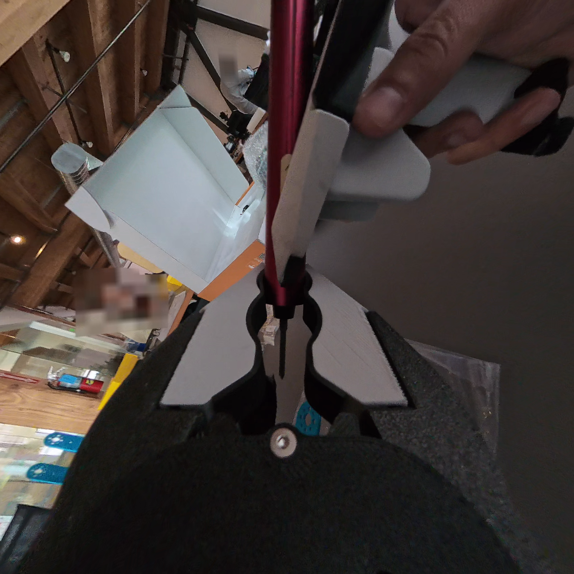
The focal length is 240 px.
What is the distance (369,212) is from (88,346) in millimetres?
5944

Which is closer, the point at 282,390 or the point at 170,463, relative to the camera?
the point at 170,463

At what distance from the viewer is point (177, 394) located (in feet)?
0.213

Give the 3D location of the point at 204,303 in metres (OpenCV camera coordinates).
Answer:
(-0.461, 0.094, 1.344)

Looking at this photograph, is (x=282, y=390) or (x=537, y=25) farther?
(x=282, y=390)

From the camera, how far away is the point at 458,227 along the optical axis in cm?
21.0

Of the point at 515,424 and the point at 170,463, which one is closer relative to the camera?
the point at 170,463

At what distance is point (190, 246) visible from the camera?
517mm

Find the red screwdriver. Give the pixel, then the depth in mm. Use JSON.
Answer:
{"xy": [279, 155], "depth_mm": 101}

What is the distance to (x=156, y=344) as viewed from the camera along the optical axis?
1341 mm

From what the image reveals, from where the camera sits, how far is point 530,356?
13.8 cm

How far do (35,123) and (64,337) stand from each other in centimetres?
364.9

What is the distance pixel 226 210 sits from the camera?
69.8 cm

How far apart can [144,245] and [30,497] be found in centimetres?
473.5

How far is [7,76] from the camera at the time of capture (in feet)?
9.939

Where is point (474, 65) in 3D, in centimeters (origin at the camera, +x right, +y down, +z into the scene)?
(8.2, -9.7, 10.5)

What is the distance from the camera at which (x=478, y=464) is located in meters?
0.052

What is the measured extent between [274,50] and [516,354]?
19.9 cm
